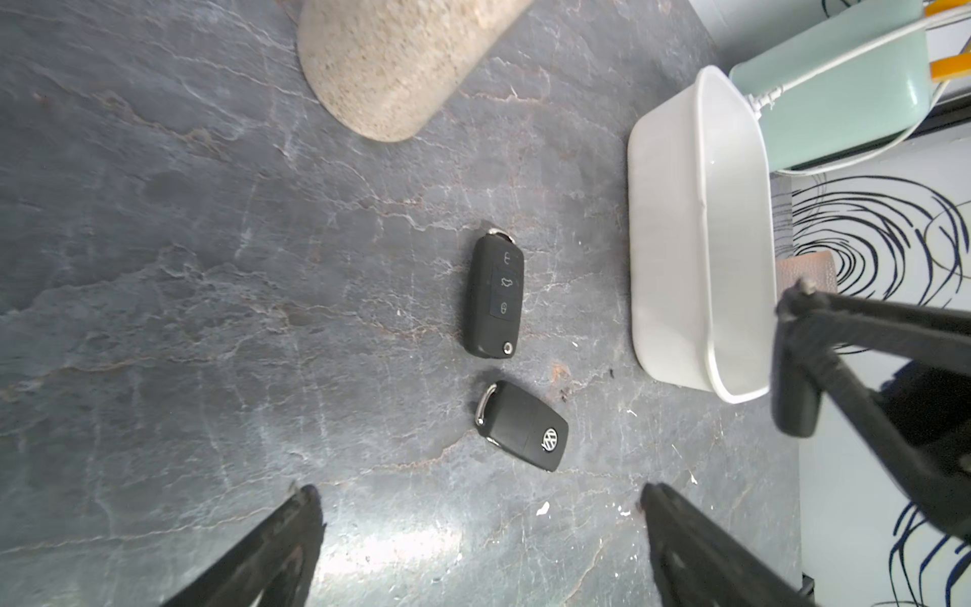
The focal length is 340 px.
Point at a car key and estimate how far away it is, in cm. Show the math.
Location: (517, 422)
Endpoints: (508, 451), (538, 399)
Size in the image = √((538 − 508)² + (451 − 399)²) = 60 px
True size ≈ 3.2 cm
Depth = focal length × true size ÷ size in the image = 340 × 3.2 ÷ 60 = 18.1 cm
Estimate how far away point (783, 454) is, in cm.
53.0
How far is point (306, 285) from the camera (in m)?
0.144
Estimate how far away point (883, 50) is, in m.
0.319
